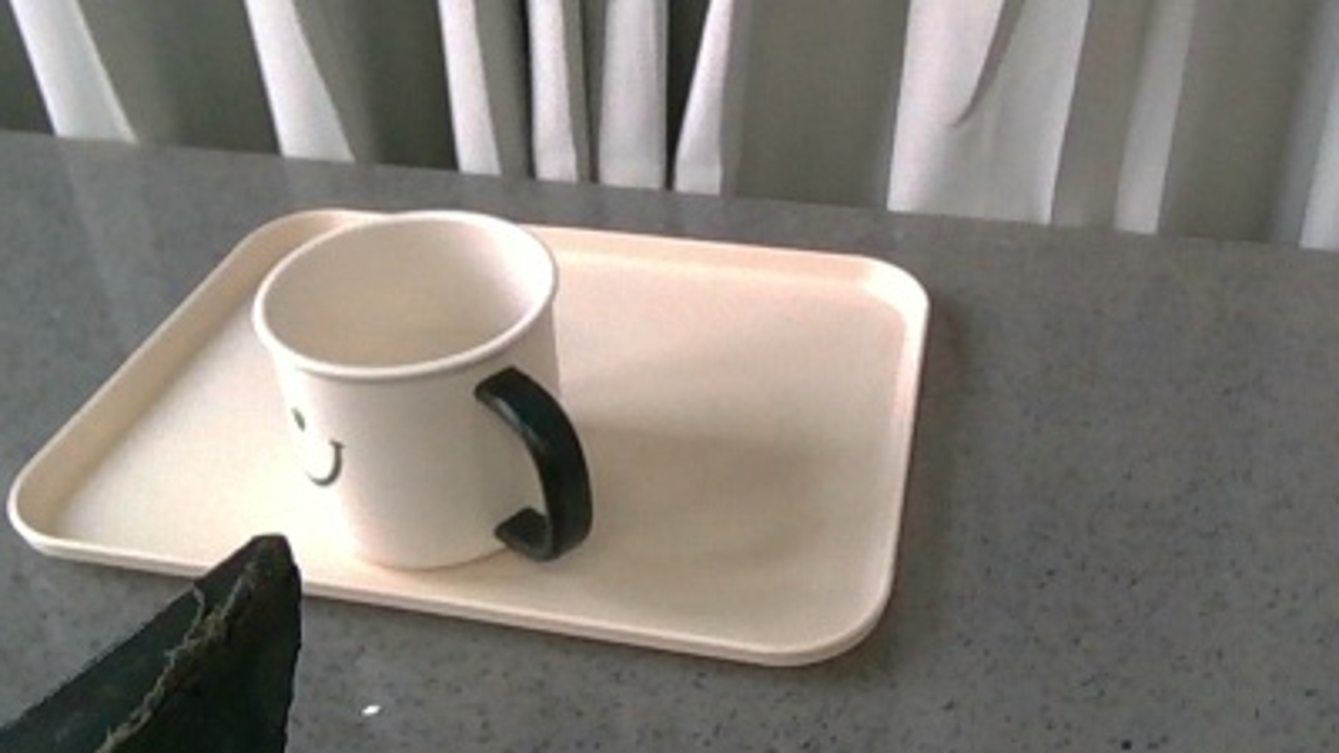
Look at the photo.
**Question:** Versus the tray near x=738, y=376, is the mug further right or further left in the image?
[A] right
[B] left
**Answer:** B

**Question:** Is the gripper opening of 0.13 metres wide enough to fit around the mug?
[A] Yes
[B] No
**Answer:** A

